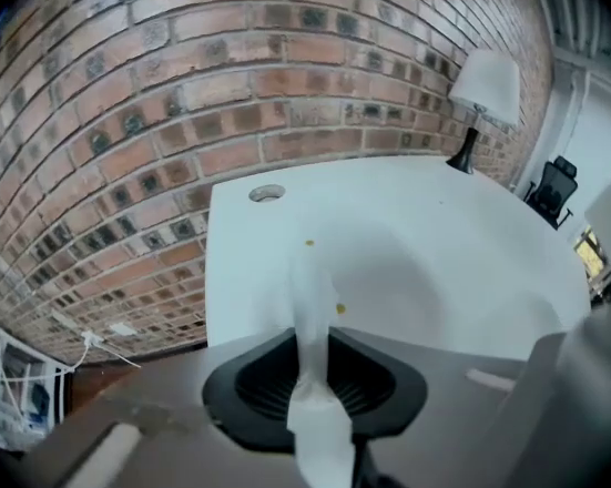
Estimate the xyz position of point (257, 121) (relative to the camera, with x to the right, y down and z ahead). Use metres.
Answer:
(-0.086, -0.220, 0.257)

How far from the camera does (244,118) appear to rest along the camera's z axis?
245 millimetres

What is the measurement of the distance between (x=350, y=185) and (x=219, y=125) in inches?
9.95

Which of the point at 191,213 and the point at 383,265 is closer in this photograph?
the point at 383,265

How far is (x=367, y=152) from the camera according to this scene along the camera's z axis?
0.381 metres

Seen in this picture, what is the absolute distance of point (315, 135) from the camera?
12.29 inches

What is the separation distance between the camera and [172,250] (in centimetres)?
34.5

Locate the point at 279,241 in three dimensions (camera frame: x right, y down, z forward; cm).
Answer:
(-2.8, -0.3, 18.5)

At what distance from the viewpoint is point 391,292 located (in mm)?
136

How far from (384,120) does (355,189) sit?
24.5cm

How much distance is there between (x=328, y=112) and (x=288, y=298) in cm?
35.1

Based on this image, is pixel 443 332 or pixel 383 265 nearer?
pixel 443 332

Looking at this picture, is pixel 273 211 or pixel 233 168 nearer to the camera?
pixel 273 211

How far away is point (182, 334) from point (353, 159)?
0.922 m

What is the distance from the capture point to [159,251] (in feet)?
1.085

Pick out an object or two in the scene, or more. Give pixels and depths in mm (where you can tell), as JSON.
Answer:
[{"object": "brick wall", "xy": [223, 75]}, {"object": "tabletop", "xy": [446, 253], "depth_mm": 163}, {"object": "tissue", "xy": [311, 319]}, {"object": "office chair", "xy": [550, 185]}, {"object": "white-shaded lamp", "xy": [486, 88]}]

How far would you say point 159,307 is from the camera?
1.453 ft

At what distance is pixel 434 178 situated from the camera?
1.036 feet
